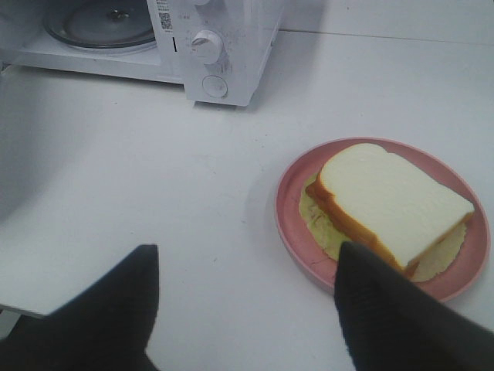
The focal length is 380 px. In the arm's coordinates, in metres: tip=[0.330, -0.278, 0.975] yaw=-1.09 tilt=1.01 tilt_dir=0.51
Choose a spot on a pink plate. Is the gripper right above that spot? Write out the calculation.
Pink plate: at (289, 232)
Going straight down, the gripper lands: below the picture
Offset right in the picture ≈ 0.041 m
Offset up in the picture ≈ 0.146 m
Picture right, in the arm's axes = (cos(yaw), sin(yaw)) = (cos(-1.09), sin(-1.09)) = (0.462, -0.887)
Picture up, in the arm's axes = (-sin(yaw), cos(yaw)) = (0.887, 0.462)
Move = offset right × picture right + offset up × picture up = 0.041 × (0.462, -0.887) + 0.146 × (0.887, 0.462) = (0.148, 0.031) m
Target = tip + move = (0.330, -0.278) + (0.148, 0.031) = (0.478, -0.247) m
Length of the move = √(0.148² + 0.031²) = 0.151 m
Lined up (within 0.02 m)? 0.151 ≥ 0.02, so no
